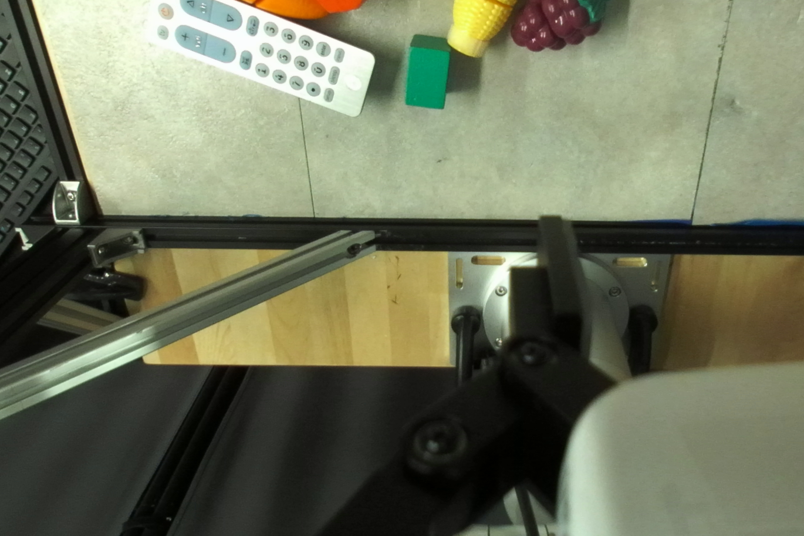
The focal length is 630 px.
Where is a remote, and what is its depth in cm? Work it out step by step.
Position in the image: (224, 33)
Edge pixels: (151, 5), (367, 88)
Size in pixels = sqrt((367 - 151)^2 + (88 - 5)^2) = 231 px
True size: about 14.9 cm
Distance from the camera = focal length * true size / size in pixels = 630 * 14.9 / 231 = 40.6 cm
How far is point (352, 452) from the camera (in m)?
1.026
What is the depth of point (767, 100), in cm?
46.2
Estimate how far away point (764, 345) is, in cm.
57.7
